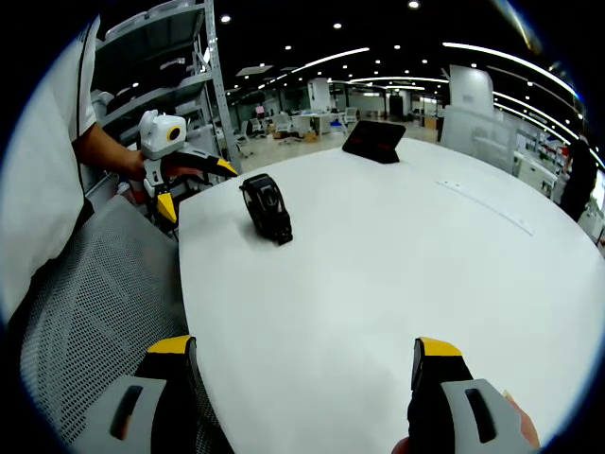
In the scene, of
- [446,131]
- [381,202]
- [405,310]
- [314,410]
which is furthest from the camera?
[446,131]

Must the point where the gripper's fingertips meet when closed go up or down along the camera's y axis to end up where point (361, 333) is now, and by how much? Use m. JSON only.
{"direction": "down", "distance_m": 0.022}

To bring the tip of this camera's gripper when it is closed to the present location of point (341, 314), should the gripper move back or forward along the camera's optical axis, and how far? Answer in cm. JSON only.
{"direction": "forward", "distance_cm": 5.7}

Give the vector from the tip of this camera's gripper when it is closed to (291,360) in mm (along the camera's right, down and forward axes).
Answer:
(-16, 42, 26)

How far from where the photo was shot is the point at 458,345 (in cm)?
12.8

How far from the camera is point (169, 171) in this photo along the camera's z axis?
289 millimetres

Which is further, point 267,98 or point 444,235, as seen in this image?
point 267,98

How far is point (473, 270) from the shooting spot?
0.19 meters

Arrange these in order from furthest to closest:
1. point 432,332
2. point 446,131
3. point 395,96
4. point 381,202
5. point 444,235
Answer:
point 395,96
point 446,131
point 381,202
point 444,235
point 432,332

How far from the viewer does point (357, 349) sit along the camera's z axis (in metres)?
0.15

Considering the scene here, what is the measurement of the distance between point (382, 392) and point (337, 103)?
21.665ft

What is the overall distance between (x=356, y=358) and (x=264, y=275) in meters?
0.14

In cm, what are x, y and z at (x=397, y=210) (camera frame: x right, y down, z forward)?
(15.2, -5.0, 30.6)

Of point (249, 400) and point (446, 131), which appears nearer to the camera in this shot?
point (249, 400)

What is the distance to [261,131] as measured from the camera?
4.94 metres

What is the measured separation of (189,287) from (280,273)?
5.05 inches

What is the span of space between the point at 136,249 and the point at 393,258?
14.17 inches

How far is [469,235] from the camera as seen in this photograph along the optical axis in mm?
235

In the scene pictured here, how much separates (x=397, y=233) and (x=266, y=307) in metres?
0.20

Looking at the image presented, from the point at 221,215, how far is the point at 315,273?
0.823 ft

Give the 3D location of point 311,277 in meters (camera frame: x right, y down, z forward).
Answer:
(0.006, 0.042, 0.224)

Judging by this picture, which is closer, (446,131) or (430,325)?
(430,325)

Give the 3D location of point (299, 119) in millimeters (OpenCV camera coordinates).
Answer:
(-149, -2751, 3959)

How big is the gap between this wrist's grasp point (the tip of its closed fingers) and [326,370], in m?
0.05

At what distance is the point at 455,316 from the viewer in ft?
0.50

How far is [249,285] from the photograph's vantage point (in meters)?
0.23

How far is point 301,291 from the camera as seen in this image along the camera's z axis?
210mm
